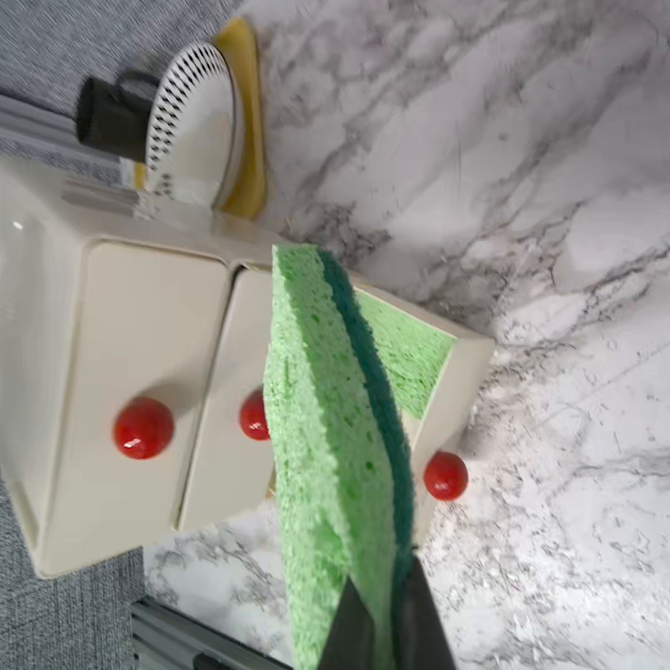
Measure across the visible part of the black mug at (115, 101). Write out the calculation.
Real size ~ 9.6 cm
Opposite edges: (107, 152), (120, 74)
Size in the image = sqrt((120 - 107)**2 + (152 - 74)**2) = 79 px
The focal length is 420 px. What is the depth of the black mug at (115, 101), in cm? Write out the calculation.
Distance = focal length * real size / size in the image = 420 * 9.6 / 79 = 51.0 cm
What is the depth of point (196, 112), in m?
0.528
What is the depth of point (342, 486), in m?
0.082
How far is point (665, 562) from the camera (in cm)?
24.0
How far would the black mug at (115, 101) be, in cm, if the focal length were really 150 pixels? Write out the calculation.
Distance = focal length * real size / size in the image = 150 * 9.6 / 79 = 18.2 cm
